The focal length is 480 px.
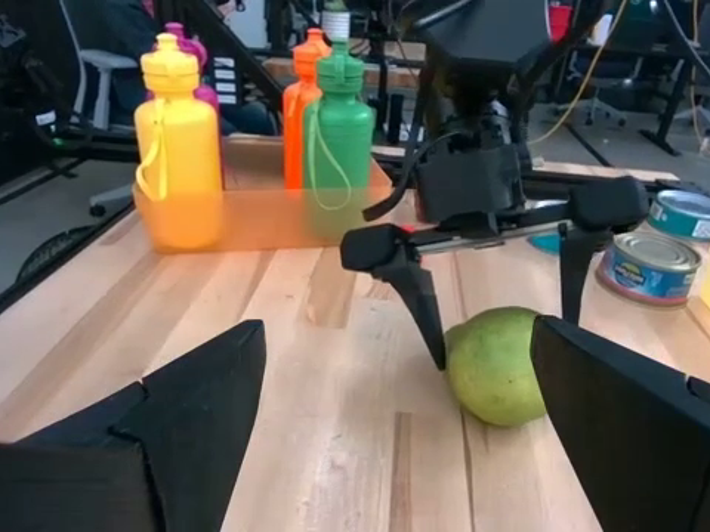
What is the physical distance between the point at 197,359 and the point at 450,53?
21.1cm

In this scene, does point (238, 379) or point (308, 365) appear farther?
point (308, 365)

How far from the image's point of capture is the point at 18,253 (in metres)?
2.127

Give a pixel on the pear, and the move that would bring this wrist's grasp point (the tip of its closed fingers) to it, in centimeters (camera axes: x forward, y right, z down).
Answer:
(499, 368), offset (17.5, 7.3, 4.3)

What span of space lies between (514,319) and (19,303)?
38.7 cm

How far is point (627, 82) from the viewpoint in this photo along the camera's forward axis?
4195 mm

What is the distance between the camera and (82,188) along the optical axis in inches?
109.70

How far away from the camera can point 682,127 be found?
4258 millimetres

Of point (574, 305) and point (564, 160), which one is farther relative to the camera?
point (564, 160)

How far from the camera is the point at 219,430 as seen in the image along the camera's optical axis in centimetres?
8.2

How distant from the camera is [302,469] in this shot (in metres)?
0.279

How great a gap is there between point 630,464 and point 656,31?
174.17 inches

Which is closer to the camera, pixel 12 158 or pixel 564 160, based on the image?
pixel 12 158

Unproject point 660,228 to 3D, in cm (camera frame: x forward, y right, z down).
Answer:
(58.7, 38.1, -4.7)

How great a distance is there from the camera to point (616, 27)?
3439 mm

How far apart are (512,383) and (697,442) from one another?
0.759 feet

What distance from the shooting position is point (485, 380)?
0.943 ft

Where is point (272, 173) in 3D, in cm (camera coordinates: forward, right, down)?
(66.7, -11.3, -12.8)
